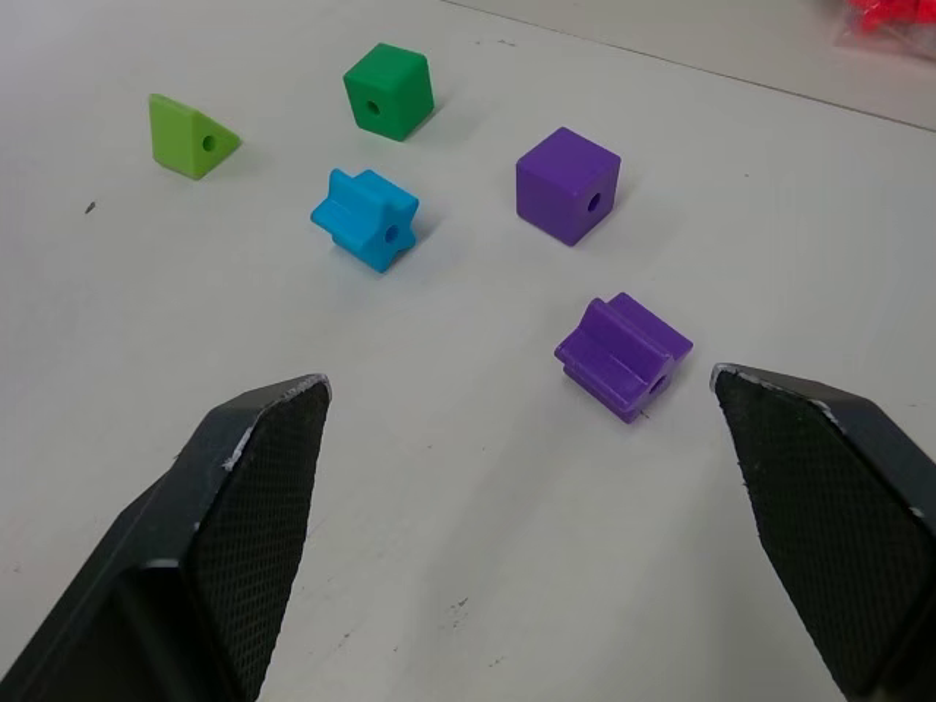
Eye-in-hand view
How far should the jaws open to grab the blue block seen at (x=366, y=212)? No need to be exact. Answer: 0.04 metres.
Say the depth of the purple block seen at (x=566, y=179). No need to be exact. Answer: 0.21 metres.
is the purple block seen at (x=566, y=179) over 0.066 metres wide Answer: No.
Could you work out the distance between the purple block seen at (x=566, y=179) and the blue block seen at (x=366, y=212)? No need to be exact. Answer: 0.07 metres.
